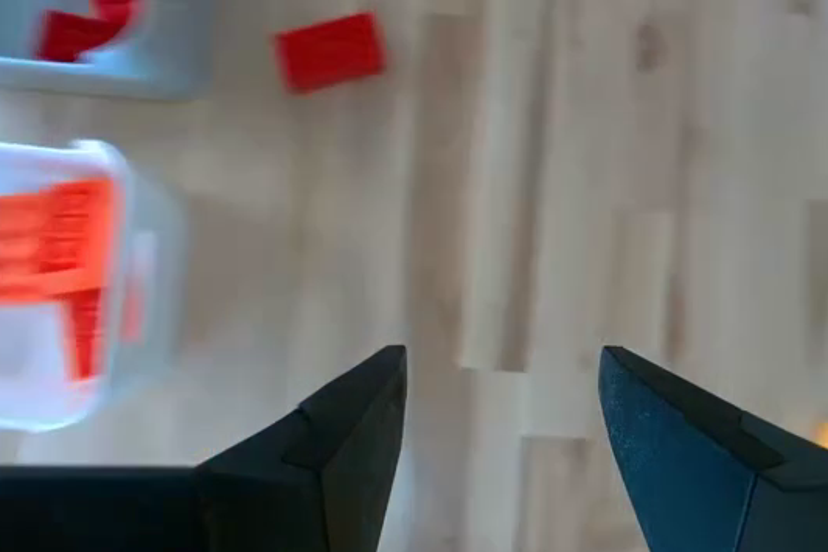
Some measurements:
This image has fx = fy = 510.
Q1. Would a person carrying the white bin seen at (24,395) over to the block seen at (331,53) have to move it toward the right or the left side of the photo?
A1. Right

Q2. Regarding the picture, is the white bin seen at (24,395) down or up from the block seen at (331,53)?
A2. Down

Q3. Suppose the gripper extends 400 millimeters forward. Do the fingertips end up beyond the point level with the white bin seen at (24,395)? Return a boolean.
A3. True

